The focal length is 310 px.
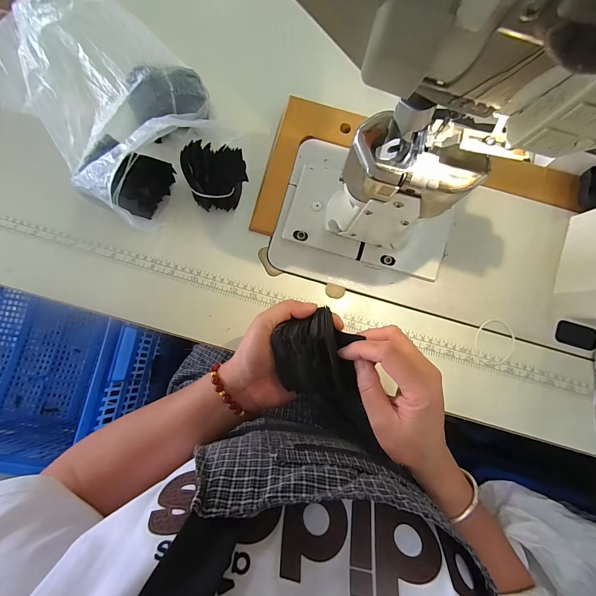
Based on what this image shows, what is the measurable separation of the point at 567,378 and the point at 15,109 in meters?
0.778

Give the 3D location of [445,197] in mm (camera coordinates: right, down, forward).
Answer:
(111, -75, 233)

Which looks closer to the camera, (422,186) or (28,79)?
(422,186)

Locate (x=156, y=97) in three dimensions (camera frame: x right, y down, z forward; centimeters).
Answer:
(-16.7, -23.7, 36.5)

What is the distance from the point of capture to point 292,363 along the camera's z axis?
28.7cm

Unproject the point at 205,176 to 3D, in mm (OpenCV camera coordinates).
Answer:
(-101, -131, 336)

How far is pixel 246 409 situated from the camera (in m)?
0.298

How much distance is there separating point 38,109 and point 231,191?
9.49 inches

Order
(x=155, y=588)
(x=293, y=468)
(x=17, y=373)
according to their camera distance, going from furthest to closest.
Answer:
(x=17, y=373) → (x=293, y=468) → (x=155, y=588)

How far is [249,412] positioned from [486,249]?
0.350 meters

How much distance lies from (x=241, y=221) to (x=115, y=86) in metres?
0.209

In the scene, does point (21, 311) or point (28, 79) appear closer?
point (28, 79)

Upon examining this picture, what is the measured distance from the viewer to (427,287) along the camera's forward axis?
39.1 cm

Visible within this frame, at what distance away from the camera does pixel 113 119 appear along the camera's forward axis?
0.345m

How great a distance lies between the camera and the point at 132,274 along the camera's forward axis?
0.380 m

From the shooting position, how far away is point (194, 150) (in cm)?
32.9

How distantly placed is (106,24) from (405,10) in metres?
0.459

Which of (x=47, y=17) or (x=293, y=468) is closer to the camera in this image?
(x=293, y=468)

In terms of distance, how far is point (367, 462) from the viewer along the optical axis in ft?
0.814

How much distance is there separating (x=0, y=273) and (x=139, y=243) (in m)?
0.162

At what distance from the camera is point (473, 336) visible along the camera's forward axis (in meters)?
0.385

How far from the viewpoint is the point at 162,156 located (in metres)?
0.412

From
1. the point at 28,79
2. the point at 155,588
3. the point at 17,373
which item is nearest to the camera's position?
the point at 155,588
